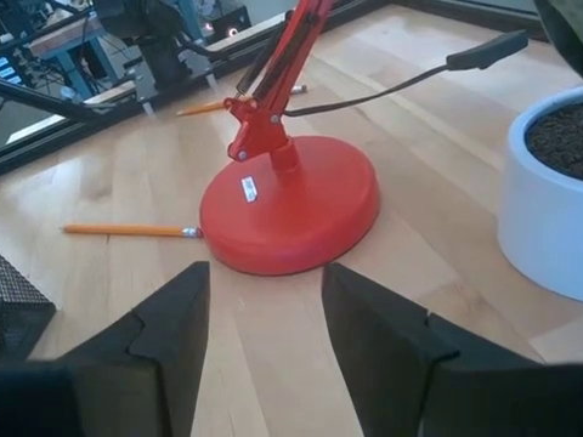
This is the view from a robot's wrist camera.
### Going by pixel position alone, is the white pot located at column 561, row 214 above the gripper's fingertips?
yes

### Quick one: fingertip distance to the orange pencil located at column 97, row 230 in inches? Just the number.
13.2

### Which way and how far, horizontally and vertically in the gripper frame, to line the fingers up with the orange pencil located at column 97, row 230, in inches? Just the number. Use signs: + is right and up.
-6.0, -3.8

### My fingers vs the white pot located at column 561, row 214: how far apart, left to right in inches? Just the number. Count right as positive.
5.5

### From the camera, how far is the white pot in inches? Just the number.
7.2

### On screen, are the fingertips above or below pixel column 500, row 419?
above

